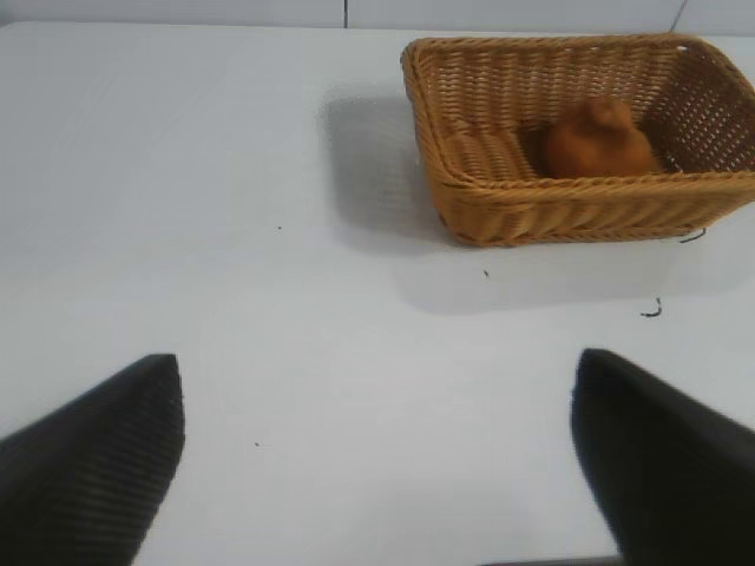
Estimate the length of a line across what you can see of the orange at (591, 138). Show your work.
Physical size ≈ 8.2 cm
Edge pixels: (541, 140), (645, 136)
Apparent size = sqrt((645 - 541)^2 + (140 - 136)^2) = 104 px
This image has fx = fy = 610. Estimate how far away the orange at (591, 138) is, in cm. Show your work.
Distance = focal length * physical size / apparent size = 610 * 8.2 / 104 = 48.1 cm
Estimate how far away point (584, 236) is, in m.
0.483
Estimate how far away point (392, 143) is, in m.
0.560
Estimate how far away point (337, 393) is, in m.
0.396
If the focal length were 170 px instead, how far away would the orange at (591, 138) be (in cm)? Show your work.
Distance = focal length * physical size / apparent size = 170 * 8.2 / 104 = 13.4 cm
